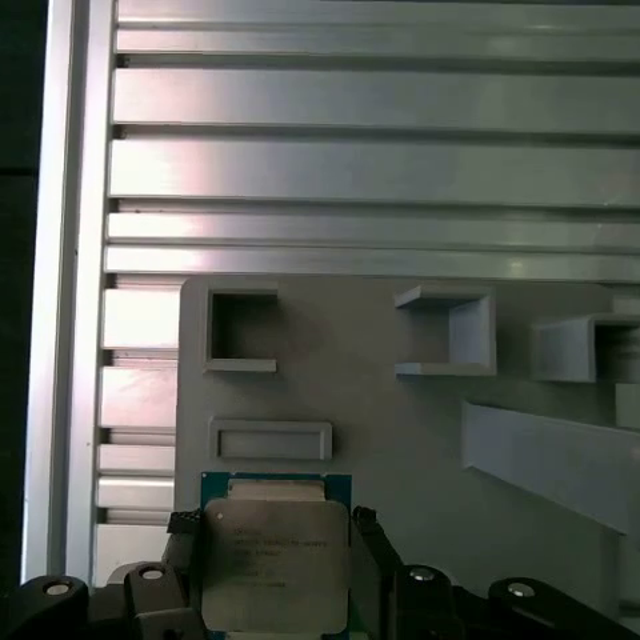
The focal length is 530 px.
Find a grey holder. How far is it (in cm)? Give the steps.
Pixel: (599, 347)
Endpoints: (594, 314), (594, 382)
Apparent size = 382 - 314 = 68 px
Real size ≈ 2.9 cm
Depth = focal length * real size / apparent size = 530 * 2.9 / 68 = 22.6 cm
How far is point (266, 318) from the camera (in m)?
0.267
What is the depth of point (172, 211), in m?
0.280
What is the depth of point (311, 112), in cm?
28.0
